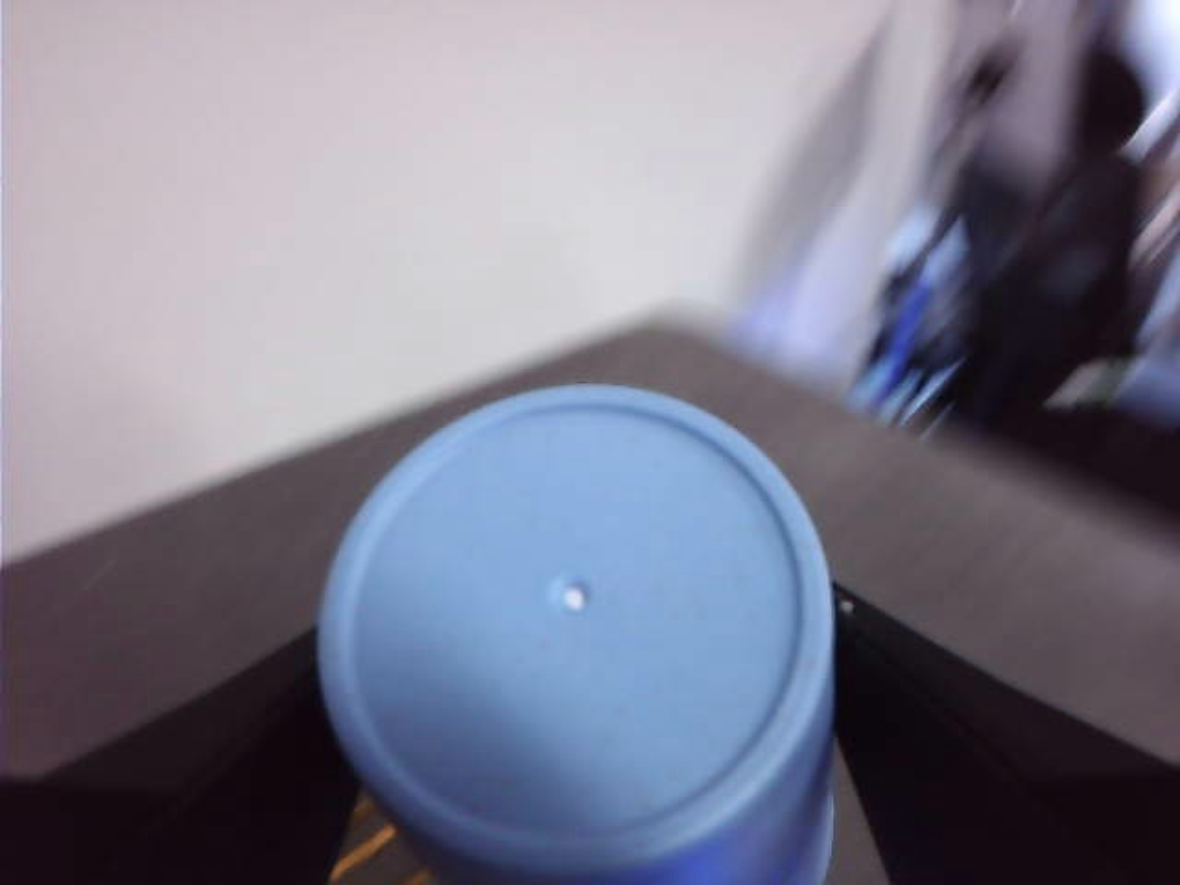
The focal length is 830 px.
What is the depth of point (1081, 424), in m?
1.615
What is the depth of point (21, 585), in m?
0.640
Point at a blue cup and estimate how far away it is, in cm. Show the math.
Pixel: (576, 618)
Edge pixels: (319, 635), (832, 635)
Span in the image = 832 - 319 = 513 px
Physical span ~ 5.5 cm
Depth = focal length * physical span / span in the image = 830 * 5.5 / 513 = 8.9 cm
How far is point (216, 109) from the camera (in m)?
0.595
